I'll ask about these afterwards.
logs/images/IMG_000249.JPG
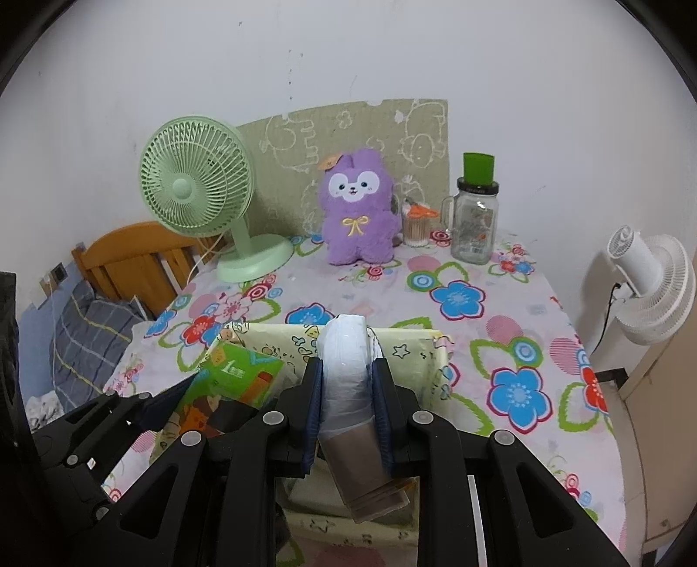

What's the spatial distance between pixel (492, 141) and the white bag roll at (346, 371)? ~54.2 centimeters
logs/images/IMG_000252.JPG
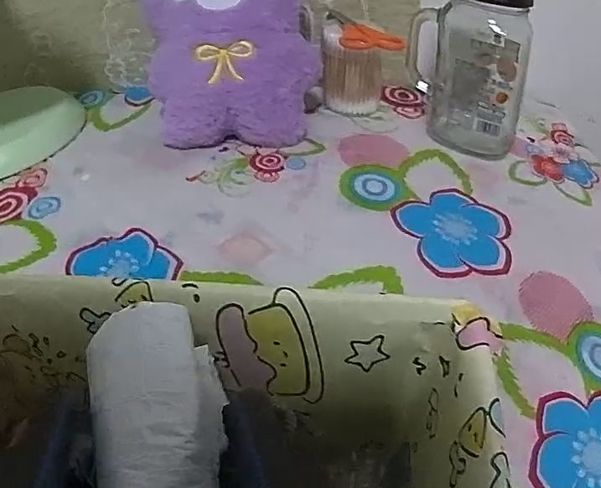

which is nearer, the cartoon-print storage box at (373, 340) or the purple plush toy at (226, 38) The cartoon-print storage box
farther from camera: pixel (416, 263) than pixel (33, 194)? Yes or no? No
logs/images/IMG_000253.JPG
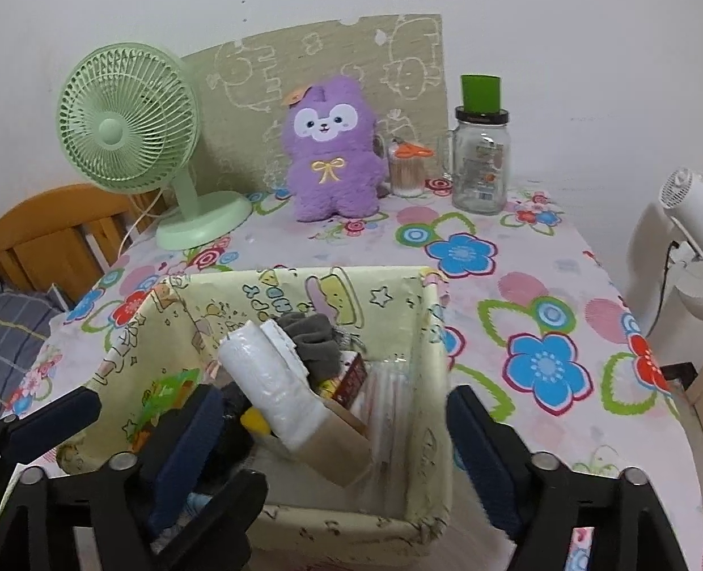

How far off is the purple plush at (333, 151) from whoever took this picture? ~44.6 centimeters
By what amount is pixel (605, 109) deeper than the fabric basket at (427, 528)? ~34.5 centimeters
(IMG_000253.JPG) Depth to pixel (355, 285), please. ~21.6 centimeters
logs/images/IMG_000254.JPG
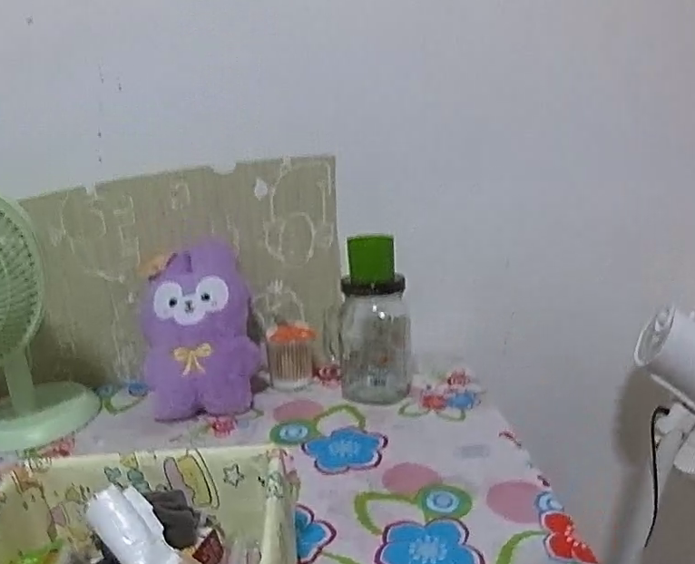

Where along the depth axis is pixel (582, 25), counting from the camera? ~70.2 centimeters
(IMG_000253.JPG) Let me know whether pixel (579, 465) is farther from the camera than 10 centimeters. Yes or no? Yes
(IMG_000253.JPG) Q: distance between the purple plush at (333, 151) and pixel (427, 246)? ~18.0 centimeters
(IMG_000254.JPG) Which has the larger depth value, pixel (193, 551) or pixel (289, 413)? Pixel (289, 413)
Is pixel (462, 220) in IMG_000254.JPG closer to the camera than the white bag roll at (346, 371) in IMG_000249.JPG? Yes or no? No
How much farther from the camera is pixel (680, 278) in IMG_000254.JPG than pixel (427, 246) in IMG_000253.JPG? 38.5 centimeters
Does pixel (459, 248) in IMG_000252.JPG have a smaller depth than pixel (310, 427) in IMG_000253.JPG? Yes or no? No
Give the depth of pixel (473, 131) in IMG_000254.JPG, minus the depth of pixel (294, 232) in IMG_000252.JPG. 39.4 centimeters
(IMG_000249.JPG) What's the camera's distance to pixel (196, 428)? ~11.1 centimeters
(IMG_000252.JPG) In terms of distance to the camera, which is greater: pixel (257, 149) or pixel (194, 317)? Pixel (257, 149)
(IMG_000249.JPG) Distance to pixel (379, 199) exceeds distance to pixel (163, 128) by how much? ~16.5 centimeters
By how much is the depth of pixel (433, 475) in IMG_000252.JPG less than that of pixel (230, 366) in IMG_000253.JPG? 2.3 centimeters
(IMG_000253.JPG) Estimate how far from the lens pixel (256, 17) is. ~42.2 centimeters
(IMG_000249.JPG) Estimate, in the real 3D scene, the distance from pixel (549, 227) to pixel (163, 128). ~79.2 centimeters
